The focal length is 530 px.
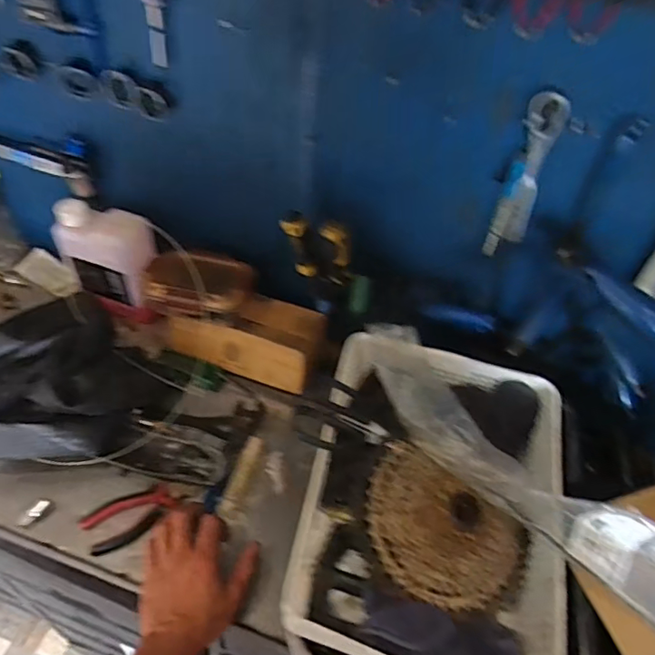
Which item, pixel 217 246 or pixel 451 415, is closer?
pixel 451 415

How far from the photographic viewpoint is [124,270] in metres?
0.758

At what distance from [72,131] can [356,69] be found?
38.5cm

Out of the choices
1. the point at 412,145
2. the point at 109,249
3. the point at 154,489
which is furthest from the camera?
the point at 109,249

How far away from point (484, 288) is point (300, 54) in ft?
1.153

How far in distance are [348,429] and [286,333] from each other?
215mm

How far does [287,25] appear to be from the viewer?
52.8 centimetres

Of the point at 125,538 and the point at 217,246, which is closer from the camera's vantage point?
the point at 125,538

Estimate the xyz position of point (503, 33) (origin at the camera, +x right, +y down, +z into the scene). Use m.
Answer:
(0.157, -0.262, 0.472)

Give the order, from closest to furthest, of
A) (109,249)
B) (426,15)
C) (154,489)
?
(426,15), (154,489), (109,249)

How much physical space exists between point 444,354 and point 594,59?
336mm

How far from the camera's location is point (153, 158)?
702 mm

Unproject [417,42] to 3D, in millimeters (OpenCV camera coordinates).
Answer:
(86, -271, 505)

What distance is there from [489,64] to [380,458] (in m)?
0.391

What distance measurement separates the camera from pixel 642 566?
0.480m

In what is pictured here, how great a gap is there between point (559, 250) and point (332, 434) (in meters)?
0.323

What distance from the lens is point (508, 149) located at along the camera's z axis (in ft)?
1.800

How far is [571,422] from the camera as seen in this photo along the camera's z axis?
694 mm

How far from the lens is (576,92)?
0.497m

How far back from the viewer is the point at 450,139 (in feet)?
1.832

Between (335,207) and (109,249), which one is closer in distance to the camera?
(335,207)

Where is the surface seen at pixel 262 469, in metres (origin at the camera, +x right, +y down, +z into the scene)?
(-0.085, 0.186, 0.696)

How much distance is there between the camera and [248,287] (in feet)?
2.407
